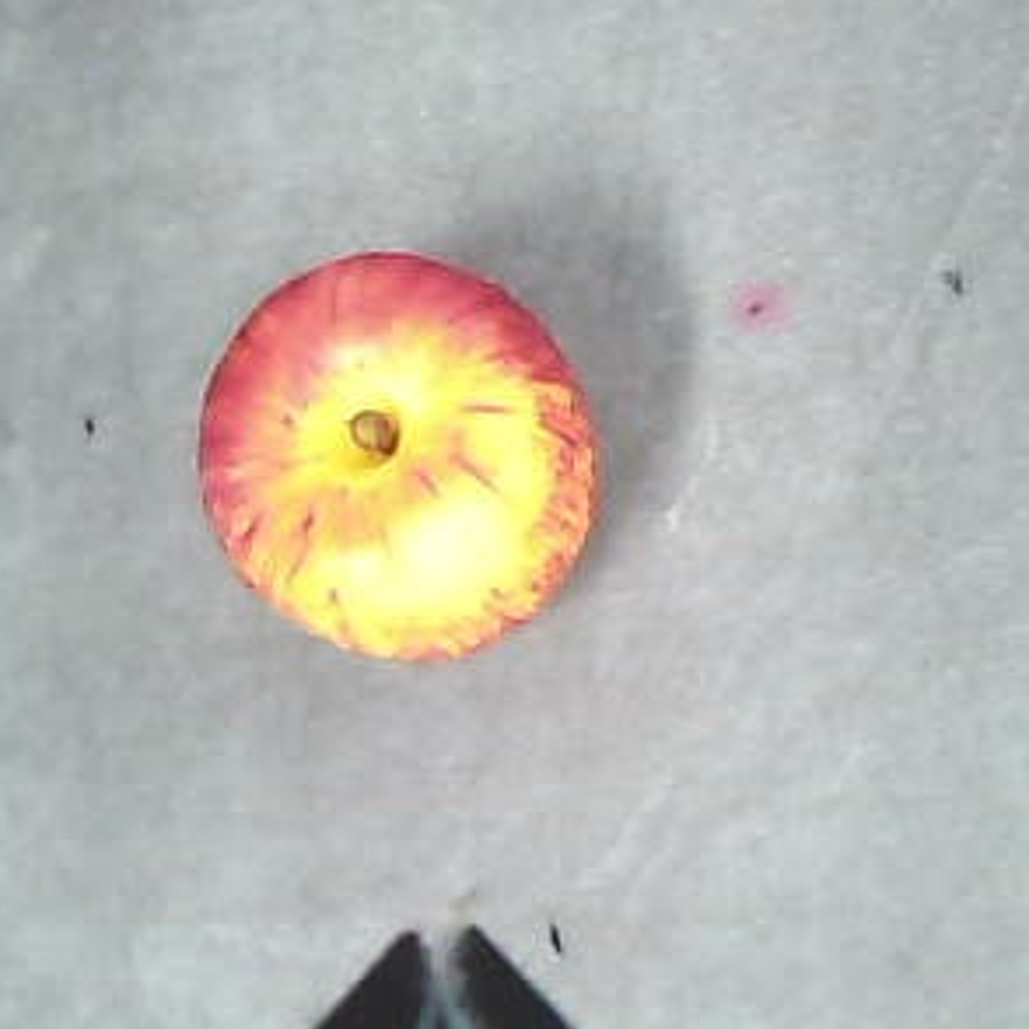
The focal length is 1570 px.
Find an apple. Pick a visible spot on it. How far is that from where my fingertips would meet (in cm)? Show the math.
Where the fingertips would meet: at (446, 971), depth ≈ 13.4 cm
Apple: at (400, 453), depth ≈ 27.6 cm
Forward = object depth - fingertip depth = 27.6 - 13.4 = 14.2 cm
Right of the fingertips ≈ -0.8 cm
Down from the fingertips ≈ -6.3 cm
Distance = sqrt(forward^2 + right^2 + down^2) = sqrt(14.2^2 + (-0.8)^2 + (-6.3)^2) = 15.6 cm
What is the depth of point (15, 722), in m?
0.379
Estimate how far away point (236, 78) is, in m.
0.367
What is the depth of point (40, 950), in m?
0.371
